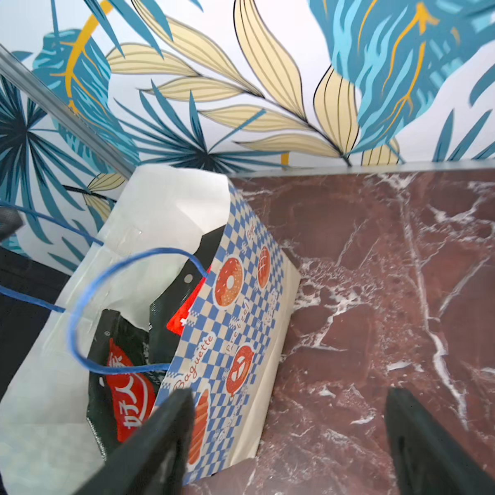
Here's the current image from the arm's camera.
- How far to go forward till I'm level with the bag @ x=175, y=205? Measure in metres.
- 0.299 metres along the approach axis.
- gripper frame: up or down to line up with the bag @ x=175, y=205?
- Shift down.
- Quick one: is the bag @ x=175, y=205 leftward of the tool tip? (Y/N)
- Y
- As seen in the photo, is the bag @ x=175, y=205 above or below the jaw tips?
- In the photo, the bag @ x=175, y=205 is above the jaw tips.
